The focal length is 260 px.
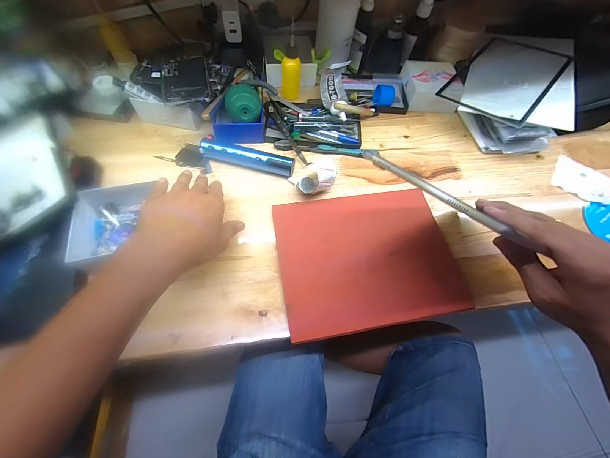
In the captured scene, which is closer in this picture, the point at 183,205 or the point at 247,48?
the point at 183,205

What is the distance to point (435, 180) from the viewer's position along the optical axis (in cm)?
44.2

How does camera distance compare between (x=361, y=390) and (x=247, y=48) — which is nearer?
(x=247, y=48)

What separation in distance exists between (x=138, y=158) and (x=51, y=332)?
0.992 ft

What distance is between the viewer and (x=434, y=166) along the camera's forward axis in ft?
1.477

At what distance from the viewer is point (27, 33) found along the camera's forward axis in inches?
15.77

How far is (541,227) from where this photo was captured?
0.218 meters

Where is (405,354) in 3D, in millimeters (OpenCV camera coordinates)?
(211, 263, 538)

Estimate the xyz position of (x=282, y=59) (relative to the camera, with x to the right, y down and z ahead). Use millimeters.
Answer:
(-39, -297, 450)

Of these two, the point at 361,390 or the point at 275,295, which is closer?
the point at 275,295

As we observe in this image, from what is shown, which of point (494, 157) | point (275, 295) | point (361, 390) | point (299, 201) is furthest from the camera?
point (361, 390)

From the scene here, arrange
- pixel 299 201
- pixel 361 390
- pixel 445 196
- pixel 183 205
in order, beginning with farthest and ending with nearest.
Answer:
pixel 361 390, pixel 299 201, pixel 183 205, pixel 445 196

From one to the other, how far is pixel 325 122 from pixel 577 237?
36.3 cm

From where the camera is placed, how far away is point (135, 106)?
1.385ft

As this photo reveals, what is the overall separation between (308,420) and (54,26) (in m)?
0.740

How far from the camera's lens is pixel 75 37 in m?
0.434

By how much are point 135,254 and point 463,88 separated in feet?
1.864

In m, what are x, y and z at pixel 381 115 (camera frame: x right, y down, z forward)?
(0.149, -0.223, 0.502)

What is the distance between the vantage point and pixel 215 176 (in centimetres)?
41.2

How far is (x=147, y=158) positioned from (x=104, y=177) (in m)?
0.066

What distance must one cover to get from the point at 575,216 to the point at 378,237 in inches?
13.61

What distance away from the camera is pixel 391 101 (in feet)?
1.604

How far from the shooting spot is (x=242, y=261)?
0.349 m
